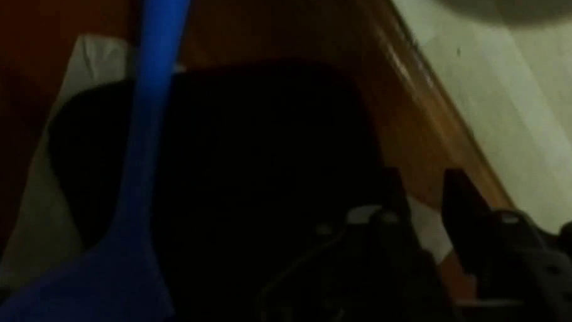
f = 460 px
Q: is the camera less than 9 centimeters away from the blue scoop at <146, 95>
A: no
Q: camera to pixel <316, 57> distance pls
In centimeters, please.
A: I'd estimate 21.5 centimeters.
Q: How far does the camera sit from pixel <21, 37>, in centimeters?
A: Approximately 23.3 centimeters.
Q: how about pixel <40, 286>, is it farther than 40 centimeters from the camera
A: no
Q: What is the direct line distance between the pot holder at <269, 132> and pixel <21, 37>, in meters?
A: Around 0.126 meters, point to point.
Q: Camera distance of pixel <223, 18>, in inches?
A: 8.5 inches or so.
